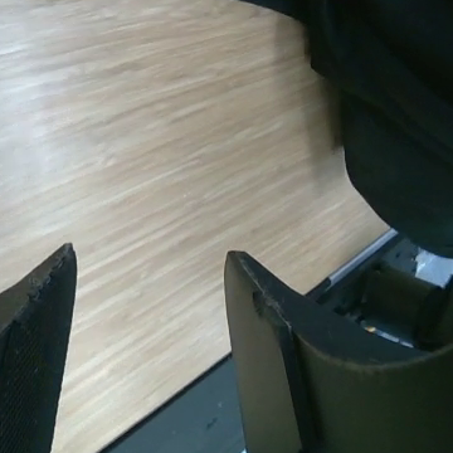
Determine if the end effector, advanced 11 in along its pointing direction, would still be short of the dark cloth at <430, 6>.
No.
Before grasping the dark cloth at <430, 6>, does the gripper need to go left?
No.
